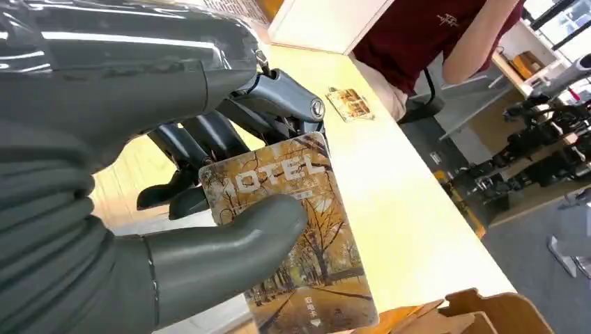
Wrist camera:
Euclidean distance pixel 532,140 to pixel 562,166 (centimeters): 20.7
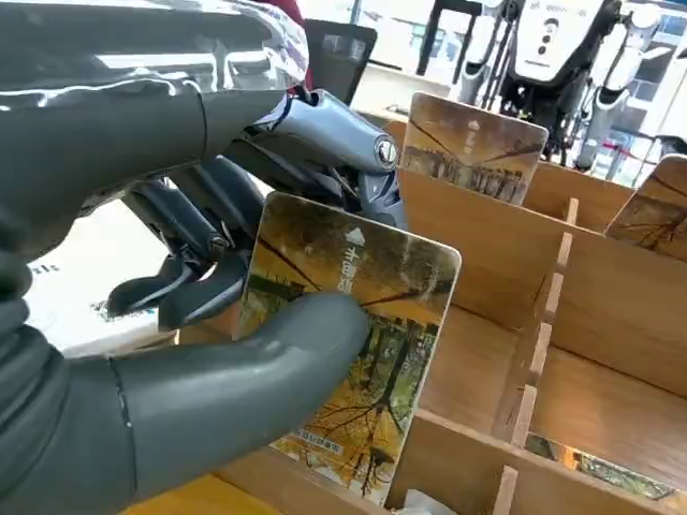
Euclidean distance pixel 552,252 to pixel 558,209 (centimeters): 3.1
